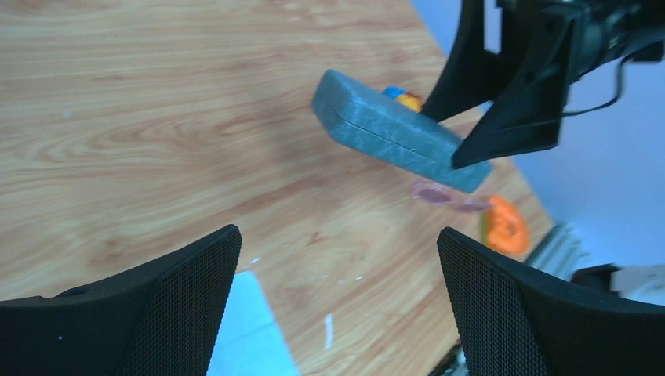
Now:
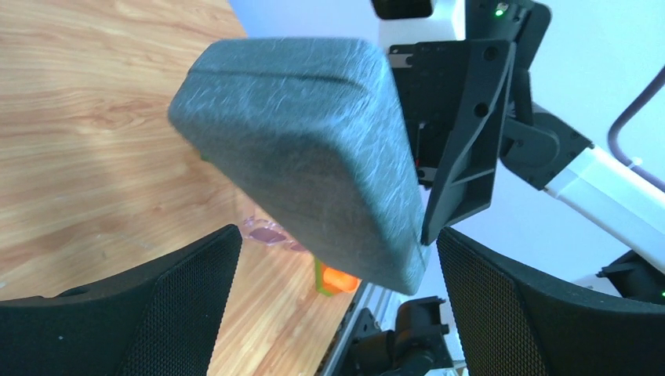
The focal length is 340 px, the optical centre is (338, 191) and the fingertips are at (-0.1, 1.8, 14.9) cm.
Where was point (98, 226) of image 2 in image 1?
[312, 182]
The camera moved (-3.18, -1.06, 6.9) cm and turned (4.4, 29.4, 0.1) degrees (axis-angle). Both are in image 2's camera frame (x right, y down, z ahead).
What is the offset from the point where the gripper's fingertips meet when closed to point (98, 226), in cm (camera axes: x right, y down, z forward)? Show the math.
Match in image 1: (312, 182)
Lens distortion: small, but the shift is too small to rely on once the turn is undone
Depth: about 28.0 cm
Right of the camera: about -20.1 cm
Down from the camera: about 3.0 cm
From the fingertips = (right, down, depth) - fingertips = (-20.1, 3.0, 28.0) - (-0.1, 1.8, 14.9) = (-20.0, 1.2, 13.1) cm
Would the fingertips close on that exact spot? no
